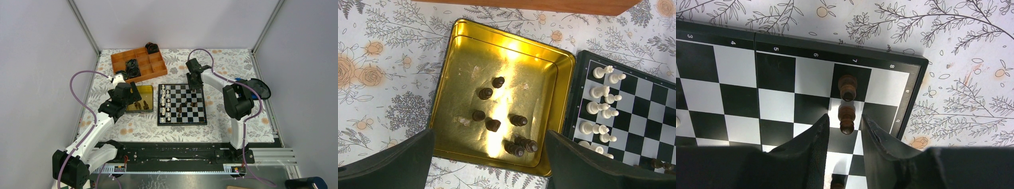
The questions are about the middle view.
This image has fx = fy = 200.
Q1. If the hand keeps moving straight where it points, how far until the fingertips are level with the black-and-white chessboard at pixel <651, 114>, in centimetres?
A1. 12.2 cm.

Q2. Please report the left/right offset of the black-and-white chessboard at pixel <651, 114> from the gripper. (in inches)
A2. It's 10.6 in right.

